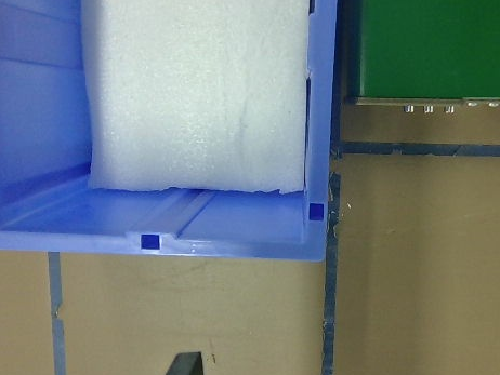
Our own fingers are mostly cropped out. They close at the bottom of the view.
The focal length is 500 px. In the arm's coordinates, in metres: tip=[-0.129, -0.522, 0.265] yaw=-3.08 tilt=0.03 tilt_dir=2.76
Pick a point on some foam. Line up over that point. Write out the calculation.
Foam: pixel (196, 4)
Going straight down, the gripper lands at: (330, 251)
Error right in the picture: about -0.091 m
Error up in the picture: about 0.164 m
Picture right, in the arm's axes = (cos(yaw), sin(yaw)) = (cos(-3.08), sin(-3.08)) = (-0.998, -0.062)
Picture up, in the arm's axes = (-sin(yaw), cos(yaw)) = (0.062, -0.998)
Move = error right * picture right + error up * picture up = -0.091 * (-0.998, -0.062) + 0.164 * (0.062, -0.998) = (0.101, -0.158) m
Goal = tip + move = (-0.129, -0.522) + (0.101, -0.158) = (-0.028, -0.680) m
Distance to move = sqrt(0.101^2 + (-0.158)^2) = 0.188 m
Lined up already (within 0.02 m)? 0.188 >= 0.02, so no
